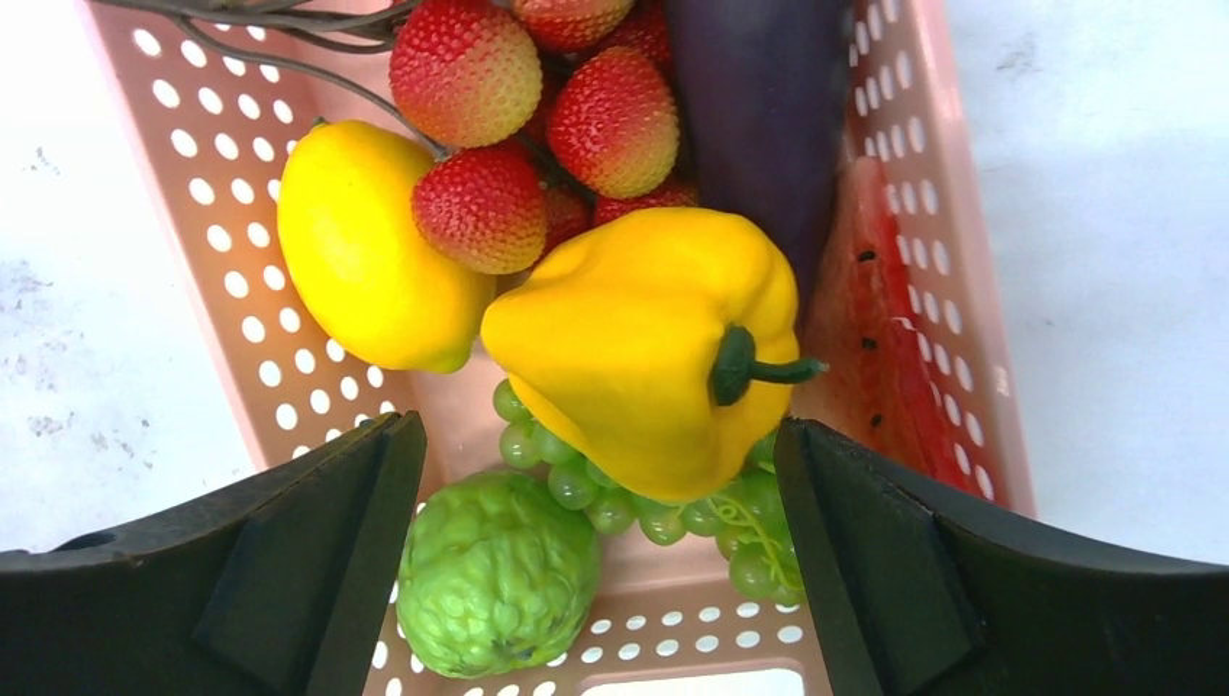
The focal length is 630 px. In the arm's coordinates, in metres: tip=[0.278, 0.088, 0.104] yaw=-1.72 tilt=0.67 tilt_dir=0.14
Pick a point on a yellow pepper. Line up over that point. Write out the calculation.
Yellow pepper: pixel (642, 341)
Spot straight below the gripper: (599, 420)
Offset right in the image ≈ 0.010 m
Offset up in the image ≈ 0.021 m
Image right, in the arm's axes = (cos(yaw), sin(yaw)) = (cos(-1.72), sin(-1.72)) = (-0.149, -0.989)
Image up, in the arm's axes = (-sin(yaw), cos(yaw)) = (0.989, -0.149)
Move = offset right × image right + offset up × image up = 0.010 × (-0.149, -0.989) + 0.021 × (0.989, -0.149) = (0.019, -0.013) m
Goal = tip + move = (0.278, 0.088) + (0.019, -0.013) = (0.297, 0.075) m
Distance to move = √(0.019² + (-0.013)²) = 0.023 m
Lined up before the move (within 0.02 m)? 0.023 ≥ 0.02, so no
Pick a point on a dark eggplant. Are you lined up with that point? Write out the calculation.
Dark eggplant: pixel (761, 50)
Spot straight below the gripper: (599, 420)
Offset right in the image ≈ 0.033 m
Offset up in the image ≈ 0.088 m
Image right, in the arm's axes = (cos(yaw), sin(yaw)) = (cos(-1.72), sin(-1.72)) = (-0.149, -0.989)
Image up, in the arm's axes = (-sin(yaw), cos(yaw)) = (0.989, -0.149)
Move = offset right × image right + offset up × image up = 0.033 × (-0.149, -0.989) + 0.088 × (0.989, -0.149) = (0.082, -0.046) m
Goal = tip + move = (0.278, 0.088) + (0.082, -0.046) = (0.360, 0.042) m
Distance to move = √(0.082² + (-0.046)²) = 0.094 m
Lined up (within 0.02 m)? 0.094 ≥ 0.02, so no
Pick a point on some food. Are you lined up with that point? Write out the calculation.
Food: pixel (463, 64)
Spot straight below the gripper: (599, 420)
Offset right in the image ≈ -0.037 m
Offset up in the image ≈ 0.083 m
Image right, in the arm's axes = (cos(yaw), sin(yaw)) = (cos(-1.72), sin(-1.72)) = (-0.149, -0.989)
Image up, in the arm's axes = (-sin(yaw), cos(yaw)) = (0.989, -0.149)
Move = offset right × image right + offset up × image up = -0.037 × (-0.149, -0.989) + 0.083 × (0.989, -0.149) = (0.088, 0.024) m
Goal = tip + move = (0.278, 0.088) + (0.088, 0.024) = (0.366, 0.112) m
Distance to move = √(0.088² + 0.024²) = 0.091 m
Lined up (within 0.02 m)? 0.091 ≥ 0.02, so no
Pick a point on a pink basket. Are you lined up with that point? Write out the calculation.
Pink basket: pixel (219, 109)
Spot straight below the gripper: (599, 420)
Offset right in the image ≈ -0.140 m
Offset up in the image ≈ 0.081 m
Image right, in the arm's axes = (cos(yaw), sin(yaw)) = (cos(-1.72), sin(-1.72)) = (-0.149, -0.989)
Image up, in the arm's axes = (-sin(yaw), cos(yaw)) = (0.989, -0.149)
Move = offset right × image right + offset up × image up = -0.140 × (-0.149, -0.989) + 0.081 × (0.989, -0.149) = (0.101, 0.126) m
Goal = tip + move = (0.278, 0.088) + (0.101, 0.126) = (0.379, 0.214) m
Distance to move = √(0.101² + 0.126²) = 0.161 m
Lined up (within 0.02 m)? 0.161 ≥ 0.02, so no
